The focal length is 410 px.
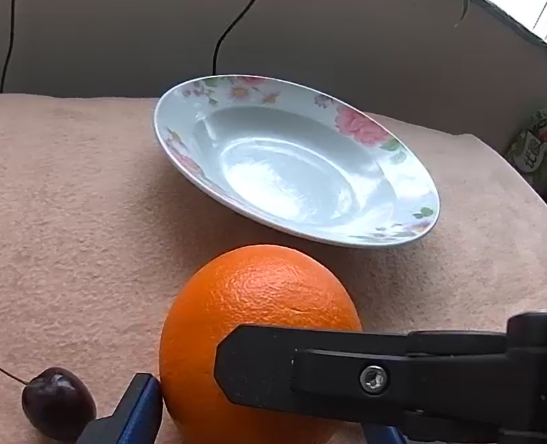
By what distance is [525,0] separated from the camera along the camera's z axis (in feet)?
4.808

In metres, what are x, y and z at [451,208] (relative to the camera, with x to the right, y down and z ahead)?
(0.145, -0.014, 0.316)

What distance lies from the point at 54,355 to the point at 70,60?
34.8cm

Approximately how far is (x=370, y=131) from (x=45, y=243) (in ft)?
0.769

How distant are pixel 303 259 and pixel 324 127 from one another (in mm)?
199

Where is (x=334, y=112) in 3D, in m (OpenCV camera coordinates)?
(0.047, -0.085, 0.310)

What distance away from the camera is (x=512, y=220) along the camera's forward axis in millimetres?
349

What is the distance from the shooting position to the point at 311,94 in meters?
0.312

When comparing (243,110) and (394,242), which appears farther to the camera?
(243,110)

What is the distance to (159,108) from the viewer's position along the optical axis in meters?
0.224

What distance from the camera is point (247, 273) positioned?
0.114 m

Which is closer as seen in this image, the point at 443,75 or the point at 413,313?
the point at 413,313

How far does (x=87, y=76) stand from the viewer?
389 mm

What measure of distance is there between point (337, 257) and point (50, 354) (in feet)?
0.502

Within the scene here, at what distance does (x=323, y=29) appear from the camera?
0.469m

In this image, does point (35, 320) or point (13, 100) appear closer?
point (35, 320)

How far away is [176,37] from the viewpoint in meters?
0.405
